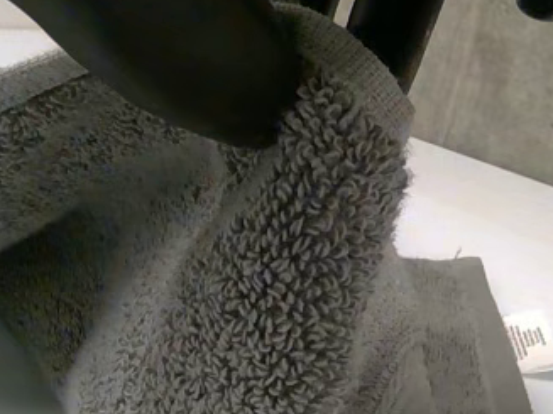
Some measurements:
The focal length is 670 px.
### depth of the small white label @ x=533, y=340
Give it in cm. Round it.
About 31 cm.

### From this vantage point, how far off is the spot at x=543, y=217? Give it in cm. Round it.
Looks like 53 cm.

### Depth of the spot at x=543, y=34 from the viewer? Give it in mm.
Approximately 599 mm.

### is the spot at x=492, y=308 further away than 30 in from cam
No.

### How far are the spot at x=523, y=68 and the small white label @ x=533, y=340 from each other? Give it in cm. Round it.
Around 38 cm.

